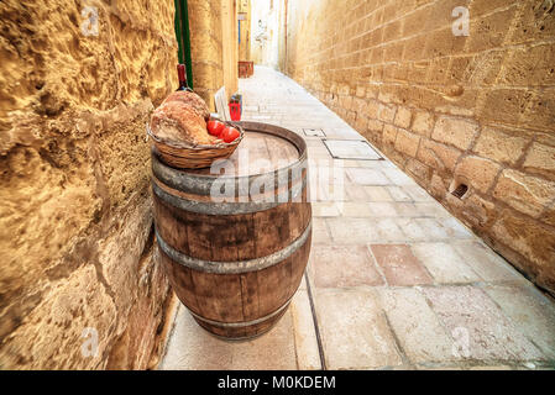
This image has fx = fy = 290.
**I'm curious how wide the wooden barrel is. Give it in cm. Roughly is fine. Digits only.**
80

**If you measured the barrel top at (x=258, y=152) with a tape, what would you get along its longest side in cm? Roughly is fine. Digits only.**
59

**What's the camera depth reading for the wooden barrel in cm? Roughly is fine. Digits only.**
101

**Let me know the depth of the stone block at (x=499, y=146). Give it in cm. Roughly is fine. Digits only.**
201

